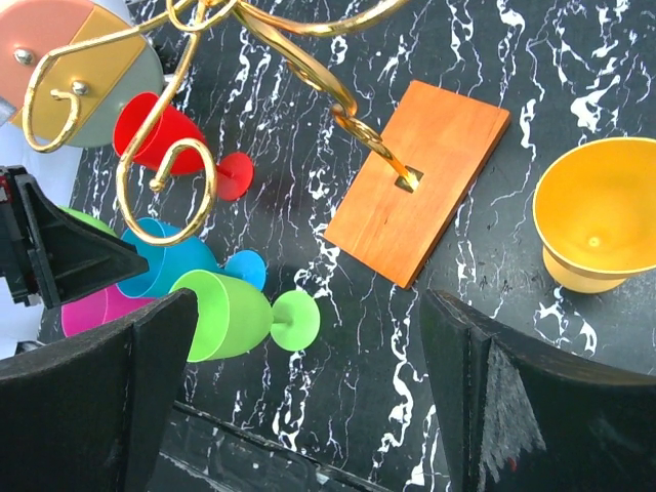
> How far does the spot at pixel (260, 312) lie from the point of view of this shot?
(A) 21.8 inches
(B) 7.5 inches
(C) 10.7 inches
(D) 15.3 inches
(D) 15.3 inches
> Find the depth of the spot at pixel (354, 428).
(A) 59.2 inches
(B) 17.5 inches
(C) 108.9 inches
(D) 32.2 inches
(B) 17.5 inches
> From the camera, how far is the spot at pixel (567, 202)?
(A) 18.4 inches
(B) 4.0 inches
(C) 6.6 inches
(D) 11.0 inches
(D) 11.0 inches
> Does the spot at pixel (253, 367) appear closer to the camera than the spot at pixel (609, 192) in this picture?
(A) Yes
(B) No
(B) No
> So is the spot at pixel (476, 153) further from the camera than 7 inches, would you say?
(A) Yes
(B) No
(A) Yes
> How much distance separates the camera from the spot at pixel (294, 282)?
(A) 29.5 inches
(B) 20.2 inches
(B) 20.2 inches
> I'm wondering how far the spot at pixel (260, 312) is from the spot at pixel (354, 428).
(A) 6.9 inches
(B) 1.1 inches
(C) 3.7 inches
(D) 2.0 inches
(A) 6.9 inches
